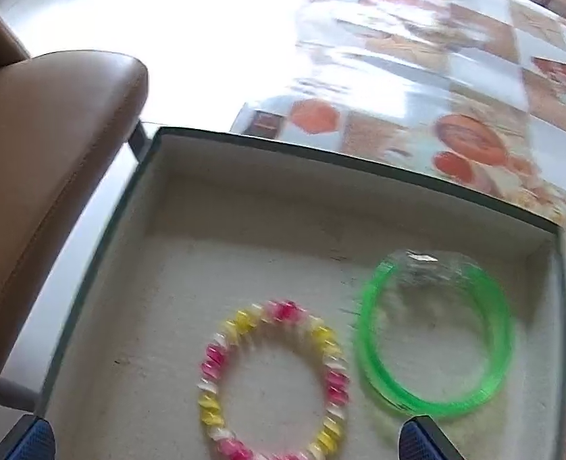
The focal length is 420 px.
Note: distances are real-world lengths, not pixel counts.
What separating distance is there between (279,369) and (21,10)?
200.9 centimetres

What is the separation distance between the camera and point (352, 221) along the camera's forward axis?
20.8 cm

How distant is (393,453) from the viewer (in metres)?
0.155

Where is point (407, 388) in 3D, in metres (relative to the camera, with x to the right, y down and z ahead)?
(0.057, 0.067, 0.169)

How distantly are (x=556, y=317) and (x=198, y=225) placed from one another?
0.182 metres

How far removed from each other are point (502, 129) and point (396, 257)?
15.6cm

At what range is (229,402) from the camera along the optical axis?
162 millimetres

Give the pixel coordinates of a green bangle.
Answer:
(371, 351)

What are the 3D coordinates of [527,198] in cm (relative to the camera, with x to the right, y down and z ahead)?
(15.5, -2.6, 23.2)

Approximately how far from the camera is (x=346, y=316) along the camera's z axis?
18.4 centimetres

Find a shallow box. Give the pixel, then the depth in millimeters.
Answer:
[155, 189], 201 millimeters

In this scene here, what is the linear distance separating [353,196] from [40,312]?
2.602 ft

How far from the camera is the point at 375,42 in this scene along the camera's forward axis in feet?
0.971

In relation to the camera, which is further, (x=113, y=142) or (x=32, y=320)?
(x=32, y=320)

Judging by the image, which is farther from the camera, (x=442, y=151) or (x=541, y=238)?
(x=442, y=151)

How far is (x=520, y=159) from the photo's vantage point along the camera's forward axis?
24.8 centimetres

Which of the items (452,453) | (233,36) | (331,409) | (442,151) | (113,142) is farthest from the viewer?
(233,36)

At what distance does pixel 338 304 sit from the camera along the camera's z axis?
187 mm

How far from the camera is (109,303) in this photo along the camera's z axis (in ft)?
0.560

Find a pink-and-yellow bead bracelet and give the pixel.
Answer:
(216,365)
